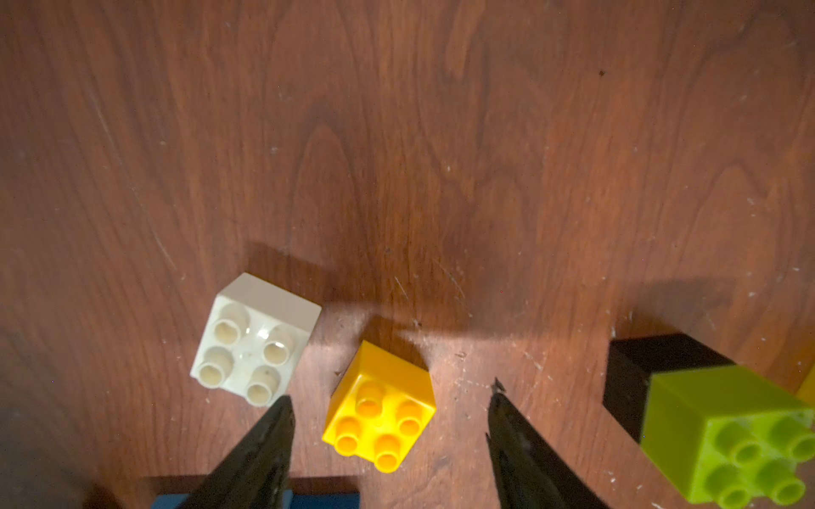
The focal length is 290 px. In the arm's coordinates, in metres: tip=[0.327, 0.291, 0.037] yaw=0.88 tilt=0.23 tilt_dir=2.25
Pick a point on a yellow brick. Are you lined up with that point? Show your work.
Yellow brick: at (383, 409)
Where the gripper would land: (400, 399)
Offset right in the picture ≈ -0.006 m
Offset up in the picture ≈ -0.005 m
Picture right, in the arm's axes = (cos(yaw), sin(yaw)) = (cos(0.88), sin(0.88)) = (0.637, 0.771)
Picture up, in the arm's axes = (-sin(yaw), cos(yaw)) = (-0.771, 0.637)
Move = offset right * picture right + offset up * picture up = -0.006 * (0.637, 0.771) + (-0.005) * (-0.771, 0.637) = (0.000, -0.008) m
Target = tip + move = (0.327, 0.291) + (0.000, -0.008) = (0.327, 0.283) m
Length of the move = sqrt(0.000^2 + (-0.008)^2) = 0.008 m
Lined up (within 0.02 m)? 0.008 < 0.02, so yes
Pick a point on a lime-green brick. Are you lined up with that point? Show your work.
Lime-green brick: at (727, 432)
Where the gripper would land: (400, 399)
Offset right in the picture ≈ 0.096 m
Offset up in the picture ≈ 0.004 m
Picture right, in the arm's axes = (cos(yaw), sin(yaw)) = (cos(0.88), sin(0.88)) = (0.637, 0.771)
Picture up, in the arm's axes = (-sin(yaw), cos(yaw)) = (-0.771, 0.637)
Move = offset right * picture right + offset up * picture up = 0.096 * (0.637, 0.771) + 0.004 * (-0.771, 0.637) = (0.058, 0.077) m
Target = tip + move = (0.327, 0.291) + (0.058, 0.077) = (0.385, 0.368) m
Length of the move = sqrt(0.058^2 + 0.077^2) = 0.096 m
Lined up (within 0.02 m)? 0.096 >= 0.02, so no
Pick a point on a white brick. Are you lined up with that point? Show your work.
White brick: at (256, 335)
Where the gripper would land: (400, 399)
Offset right in the picture ≈ -0.048 m
Offset up in the picture ≈ 0.024 m
Picture right, in the arm's axes = (cos(yaw), sin(yaw)) = (cos(0.88), sin(0.88)) = (0.637, 0.771)
Picture up, in the arm's axes = (-sin(yaw), cos(yaw)) = (-0.771, 0.637)
Move = offset right * picture right + offset up * picture up = -0.048 * (0.637, 0.771) + 0.024 * (-0.771, 0.637) = (-0.049, -0.022) m
Target = tip + move = (0.327, 0.291) + (-0.049, -0.022) = (0.278, 0.269) m
Length of the move = sqrt((-0.049)^2 + (-0.022)^2) = 0.054 m
Lined up (within 0.02 m)? 0.054 >= 0.02, so no
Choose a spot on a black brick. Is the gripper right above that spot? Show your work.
Black brick: at (639, 370)
Where the gripper would land: (400, 399)
Offset right in the picture ≈ 0.089 m
Offset up in the picture ≈ 0.007 m
Picture right, in the arm's axes = (cos(yaw), sin(yaw)) = (cos(0.88), sin(0.88)) = (0.637, 0.771)
Picture up, in the arm's axes = (-sin(yaw), cos(yaw)) = (-0.771, 0.637)
Move = offset right * picture right + offset up * picture up = 0.089 * (0.637, 0.771) + 0.007 * (-0.771, 0.637) = (0.051, 0.073) m
Target = tip + move = (0.327, 0.291) + (0.051, 0.073) = (0.378, 0.364) m
Length of the move = sqrt(0.051^2 + 0.073^2) = 0.089 m
Lined up (within 0.02 m)? 0.089 >= 0.02, so no
